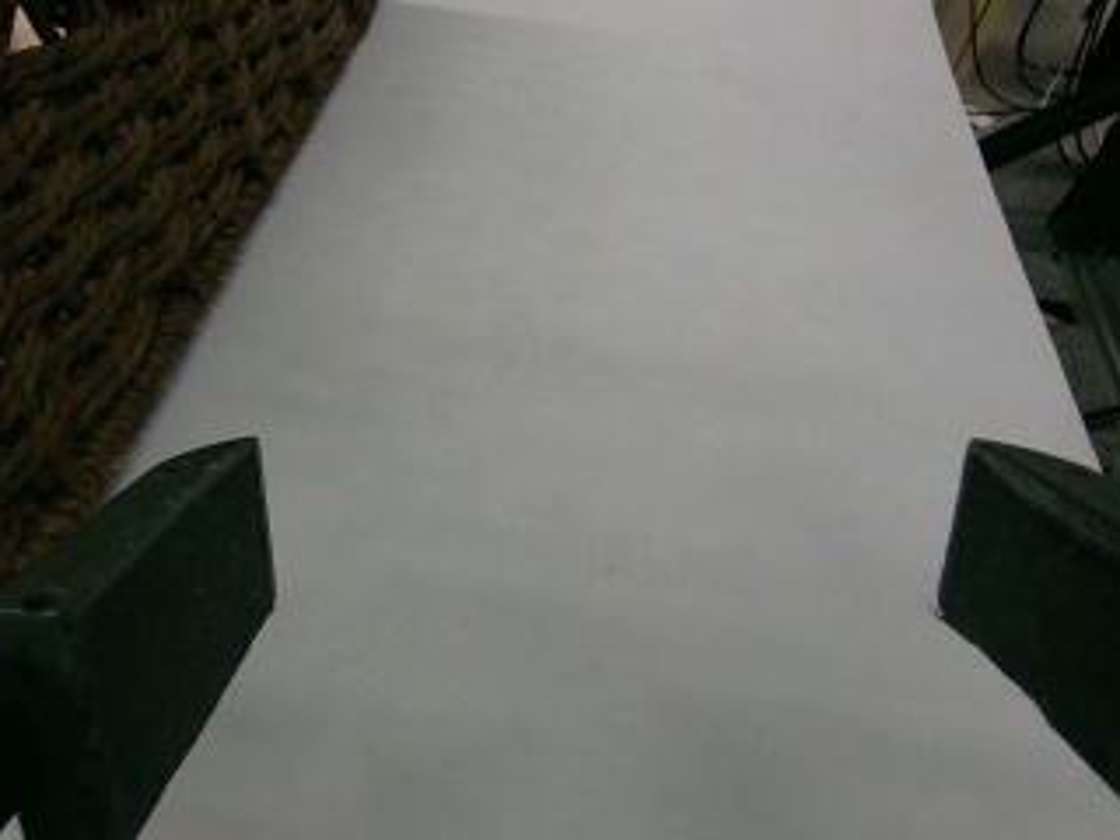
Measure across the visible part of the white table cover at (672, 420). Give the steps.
True size ≈ 21.1 cm
Opposite edges: (152, 420), (1076, 420)
Size in the image = 1076 - 152 = 924 px
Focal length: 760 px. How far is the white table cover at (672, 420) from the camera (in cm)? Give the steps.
Distance = focal length × true size / size in the image = 760 × 21.1 / 924 = 17.4 cm
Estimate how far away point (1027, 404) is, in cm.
18.1
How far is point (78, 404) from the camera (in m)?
0.140
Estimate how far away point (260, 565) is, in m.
0.090
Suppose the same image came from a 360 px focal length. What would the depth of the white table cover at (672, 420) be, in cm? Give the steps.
Distance = focal length × true size / size in the image = 360 × 21.1 / 924 = 8.2 cm
